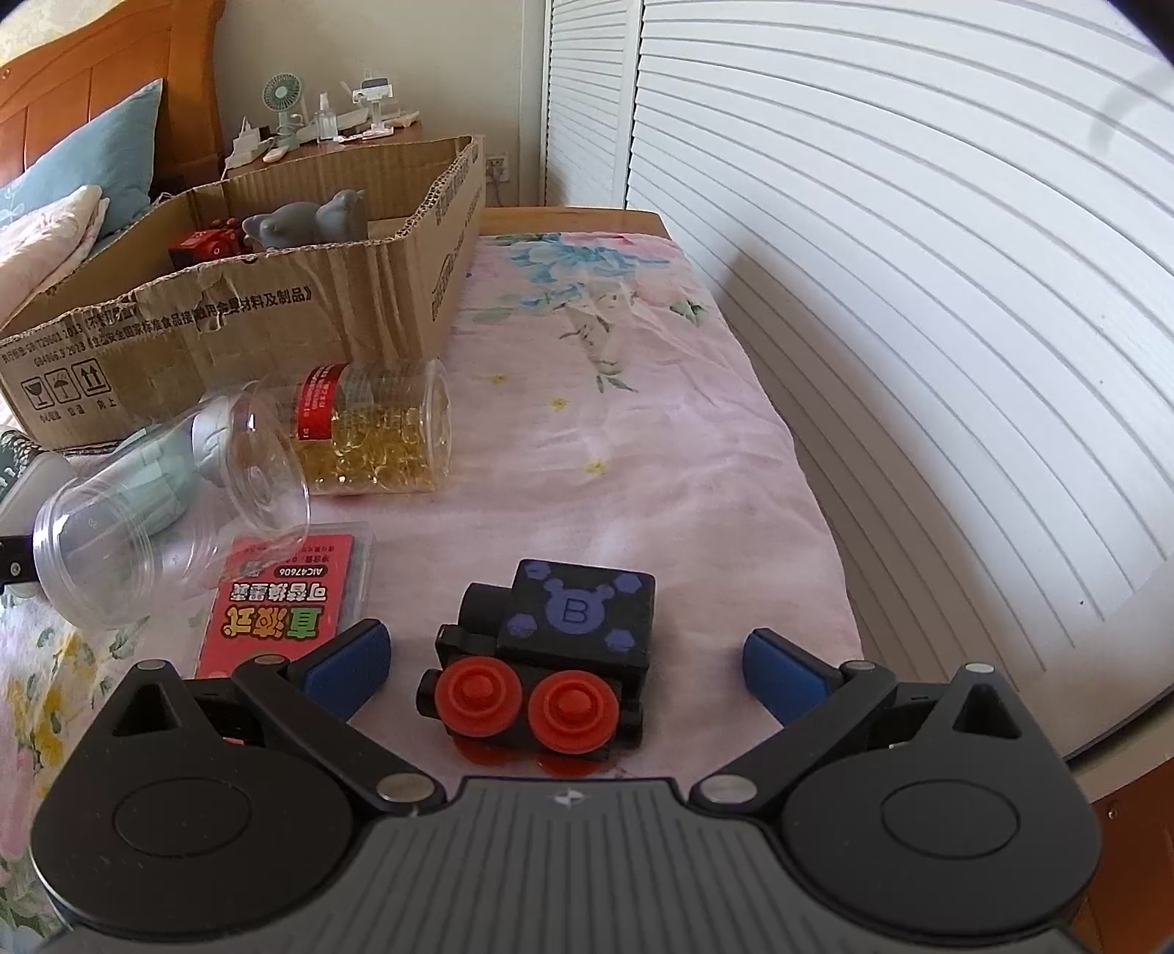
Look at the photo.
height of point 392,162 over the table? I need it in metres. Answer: 0.058 metres.
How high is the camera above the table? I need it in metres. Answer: 0.137 metres.
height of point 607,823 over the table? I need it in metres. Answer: 0.076 metres.
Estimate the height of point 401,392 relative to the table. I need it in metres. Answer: 0.032 metres.
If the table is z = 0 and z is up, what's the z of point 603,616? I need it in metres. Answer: 0.022 metres.
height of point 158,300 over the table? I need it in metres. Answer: 0.073 metres.
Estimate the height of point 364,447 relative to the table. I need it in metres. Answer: 0.019 metres.
